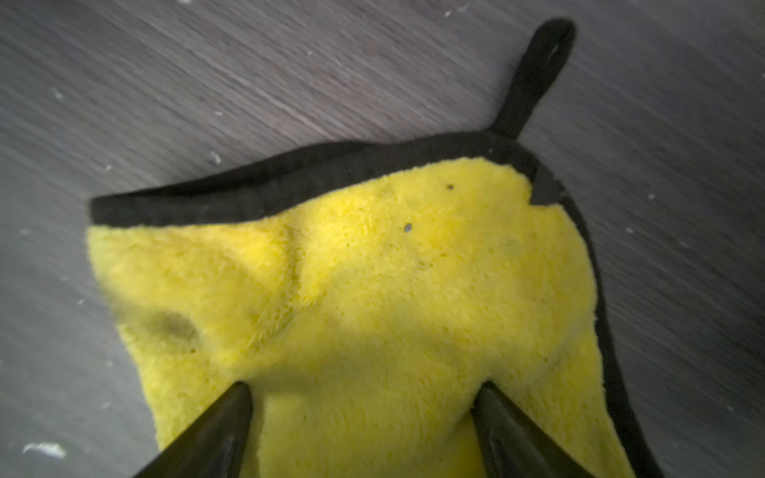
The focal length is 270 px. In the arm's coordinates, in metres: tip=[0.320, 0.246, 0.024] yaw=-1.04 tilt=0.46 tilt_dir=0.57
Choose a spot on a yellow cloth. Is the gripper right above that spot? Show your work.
Yellow cloth: pixel (373, 281)
Spot straight below the gripper: (382, 395)
Offset right in the picture ≈ -0.004 m
Offset up in the picture ≈ 0.038 m
Picture right, in the arm's axes = (cos(yaw), sin(yaw)) = (cos(-1.04), sin(-1.04)) = (0.506, -0.862)
Picture up, in the arm's axes = (-sin(yaw), cos(yaw)) = (0.862, 0.506)
Move = offset right · picture right + offset up · picture up = -0.004 · (0.506, -0.862) + 0.038 · (0.862, 0.506) = (0.031, 0.023) m
New position = tip + move = (0.320, 0.246) + (0.031, 0.023) = (0.351, 0.269) m
Distance to move = √(0.031² + 0.023²) = 0.039 m
Lined up (within 0.02 m)? 0.039 ≥ 0.02, so no
